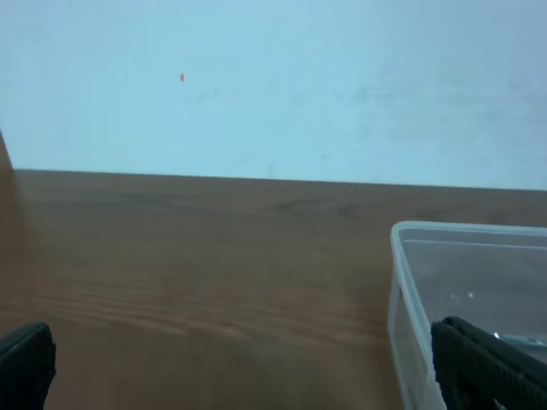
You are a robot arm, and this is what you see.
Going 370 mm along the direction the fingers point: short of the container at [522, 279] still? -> no
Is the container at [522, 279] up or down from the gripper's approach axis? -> You'd move down.
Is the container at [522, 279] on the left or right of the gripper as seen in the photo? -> Right, judging by the image.
